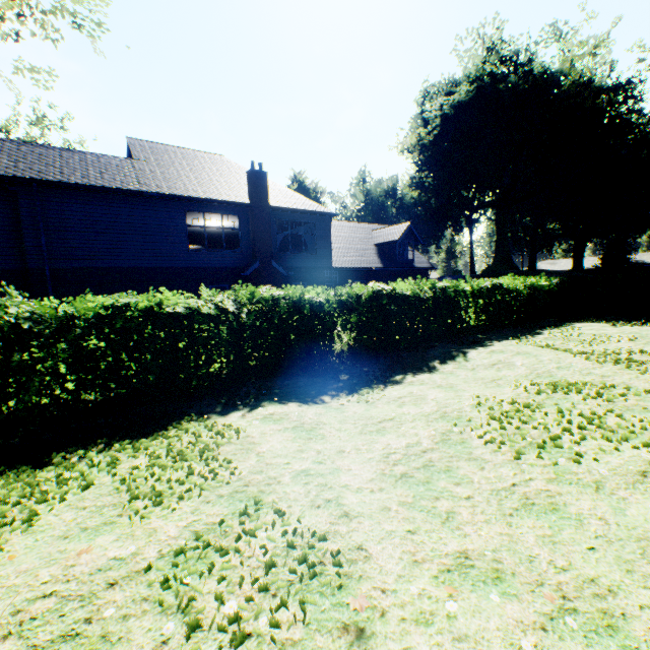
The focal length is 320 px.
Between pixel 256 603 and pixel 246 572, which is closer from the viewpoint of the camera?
pixel 256 603

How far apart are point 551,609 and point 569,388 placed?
601 centimetres

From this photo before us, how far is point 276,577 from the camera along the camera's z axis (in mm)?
2631

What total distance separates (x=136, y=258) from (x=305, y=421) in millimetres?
13511

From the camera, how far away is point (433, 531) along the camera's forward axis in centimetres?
320

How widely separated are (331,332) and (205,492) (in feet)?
21.5

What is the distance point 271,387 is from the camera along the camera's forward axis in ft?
26.4

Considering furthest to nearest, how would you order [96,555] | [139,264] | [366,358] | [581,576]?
1. [139,264]
2. [366,358]
3. [96,555]
4. [581,576]

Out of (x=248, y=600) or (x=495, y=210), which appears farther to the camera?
(x=495, y=210)

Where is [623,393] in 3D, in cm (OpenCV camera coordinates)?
(592, 136, 645)

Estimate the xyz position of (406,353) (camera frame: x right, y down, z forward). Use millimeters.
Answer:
(2746, 972, 10914)

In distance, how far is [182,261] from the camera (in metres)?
16.4

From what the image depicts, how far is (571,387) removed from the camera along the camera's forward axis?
23.3 feet

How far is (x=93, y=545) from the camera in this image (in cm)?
313

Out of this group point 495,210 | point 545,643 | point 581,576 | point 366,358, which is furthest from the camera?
point 495,210

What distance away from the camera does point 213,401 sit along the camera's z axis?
699cm

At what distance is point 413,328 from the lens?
11945 millimetres

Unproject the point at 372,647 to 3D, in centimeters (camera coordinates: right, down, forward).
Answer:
(31, 213, 215)

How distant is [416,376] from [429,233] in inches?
2092

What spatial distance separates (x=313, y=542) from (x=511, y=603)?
1.63 metres

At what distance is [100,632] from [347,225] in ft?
91.0

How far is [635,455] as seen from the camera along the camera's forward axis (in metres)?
4.46

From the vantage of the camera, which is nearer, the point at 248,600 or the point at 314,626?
the point at 314,626
